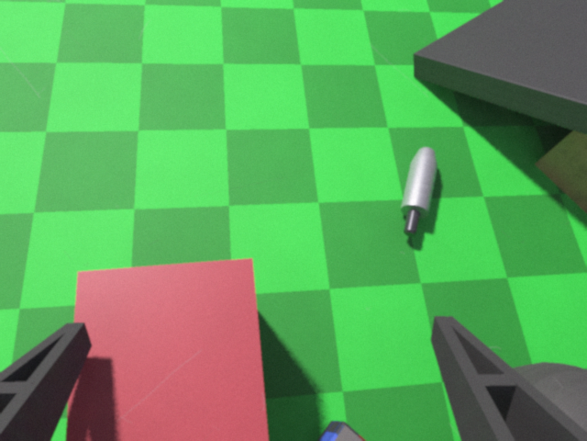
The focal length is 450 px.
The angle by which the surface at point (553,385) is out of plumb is 40°.
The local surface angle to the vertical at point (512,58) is 62°.
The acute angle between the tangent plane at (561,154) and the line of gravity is 0°.
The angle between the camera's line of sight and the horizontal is 65°.
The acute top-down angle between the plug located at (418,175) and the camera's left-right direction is 73°.
